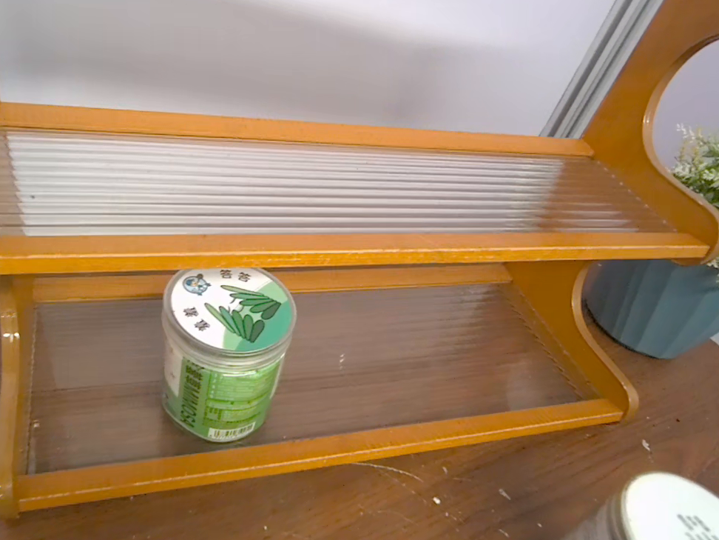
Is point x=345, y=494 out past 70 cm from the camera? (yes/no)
No.
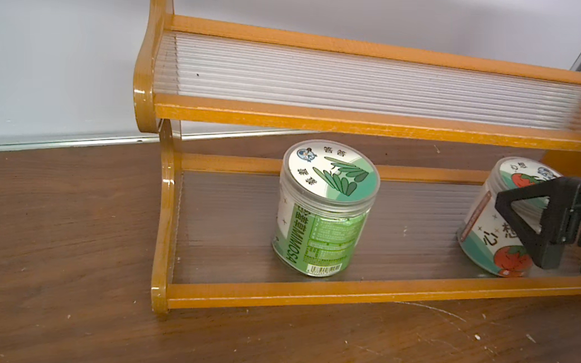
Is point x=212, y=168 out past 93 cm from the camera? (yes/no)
No.
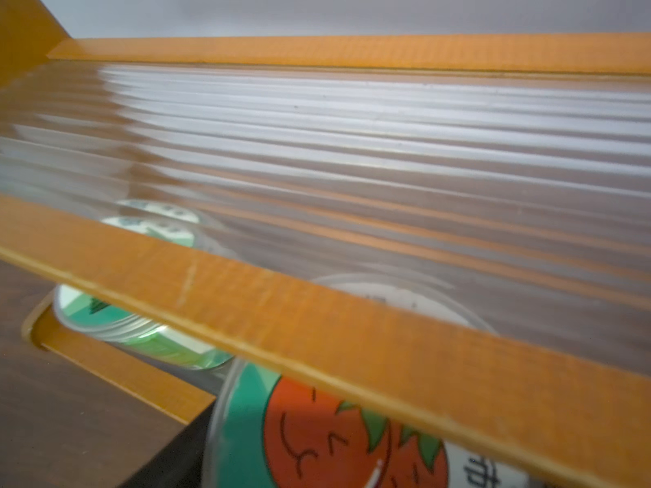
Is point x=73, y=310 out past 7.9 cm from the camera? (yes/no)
Yes.
